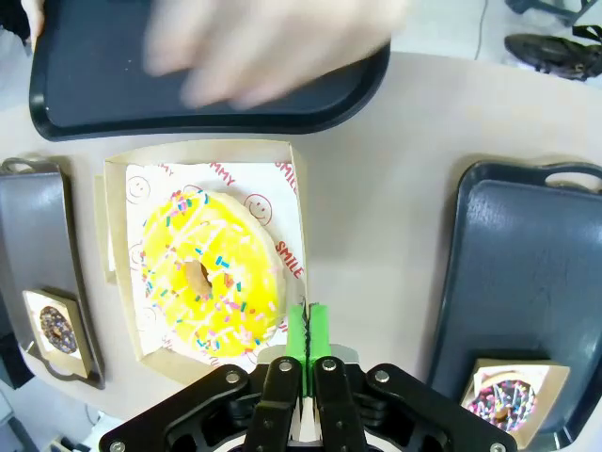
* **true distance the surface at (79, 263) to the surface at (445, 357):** 520 mm
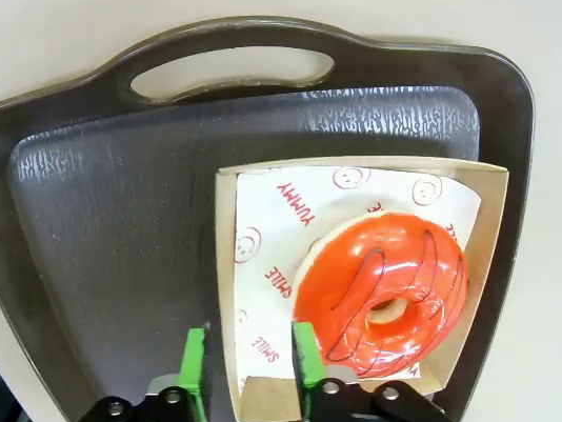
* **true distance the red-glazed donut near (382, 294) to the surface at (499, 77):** 115 mm
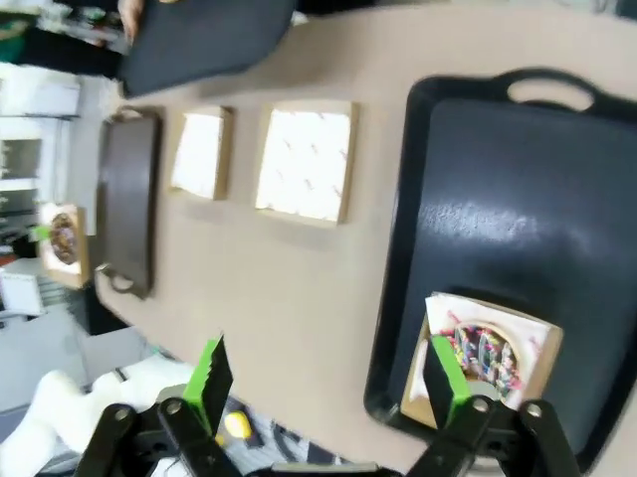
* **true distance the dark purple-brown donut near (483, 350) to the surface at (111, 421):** 310 mm
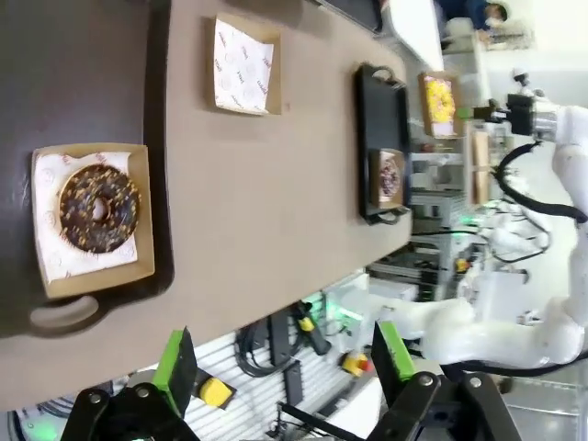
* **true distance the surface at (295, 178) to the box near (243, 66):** 215 mm
